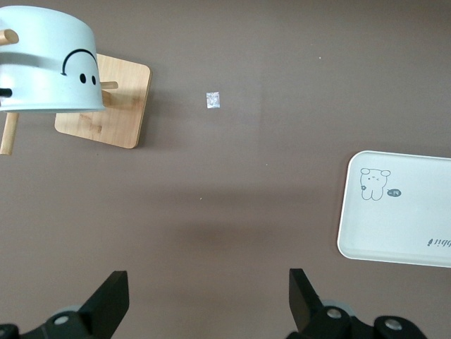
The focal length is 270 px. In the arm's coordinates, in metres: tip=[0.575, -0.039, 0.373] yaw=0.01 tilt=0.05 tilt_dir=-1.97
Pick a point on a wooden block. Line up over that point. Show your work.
Wooden block: pixel (115, 126)
Spot straight below the gripper: (226, 177)
Offset right in the picture ~ -0.212 m
Offset up in the picture ~ 0.102 m
Picture right, in the arm's axes = (cos(yaw), sin(yaw)) = (cos(0.01), sin(0.01)) = (1.000, 0.010)
Picture up, in the arm's axes = (-sin(yaw), cos(yaw)) = (-0.010, 1.000)
Move = offset right * picture right + offset up * picture up = -0.212 * (1.000, 0.010) + 0.102 * (-0.010, 1.000) = (-0.213, 0.100) m
Target = tip + move = (0.575, -0.039) + (-0.213, 0.100) = (0.362, 0.061) m
Length of the move = sqrt((-0.213)**2 + 0.100**2) = 0.235 m
Lined up to begin with (within 0.02 m)? 0.235 >= 0.02, so no
